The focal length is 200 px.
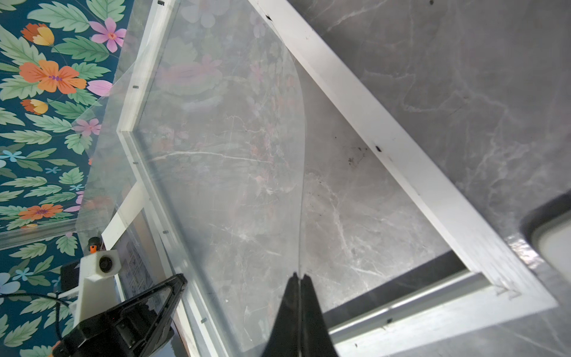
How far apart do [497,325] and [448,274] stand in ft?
0.121

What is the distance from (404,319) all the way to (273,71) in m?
0.226

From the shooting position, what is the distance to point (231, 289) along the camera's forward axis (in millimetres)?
271

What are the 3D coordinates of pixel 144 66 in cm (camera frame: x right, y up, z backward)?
(-23.9, 15.4, -30.9)

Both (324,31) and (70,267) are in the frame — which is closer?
(324,31)

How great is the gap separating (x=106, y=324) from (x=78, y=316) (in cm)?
3.4

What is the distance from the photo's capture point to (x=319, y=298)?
7.85 inches

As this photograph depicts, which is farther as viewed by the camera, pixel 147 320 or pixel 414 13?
pixel 147 320

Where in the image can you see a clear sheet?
(222, 155)

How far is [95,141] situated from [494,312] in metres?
0.807

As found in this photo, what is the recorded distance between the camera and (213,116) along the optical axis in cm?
26.0

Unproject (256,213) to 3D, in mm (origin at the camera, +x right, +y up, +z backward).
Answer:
(-49, -45, -235)

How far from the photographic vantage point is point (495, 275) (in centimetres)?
11.2

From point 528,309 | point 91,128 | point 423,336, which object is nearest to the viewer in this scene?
point 528,309

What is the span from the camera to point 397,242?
158 millimetres

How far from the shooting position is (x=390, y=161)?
14.2 centimetres

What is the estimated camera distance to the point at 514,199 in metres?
0.121

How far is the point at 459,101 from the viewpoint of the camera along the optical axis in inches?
5.14
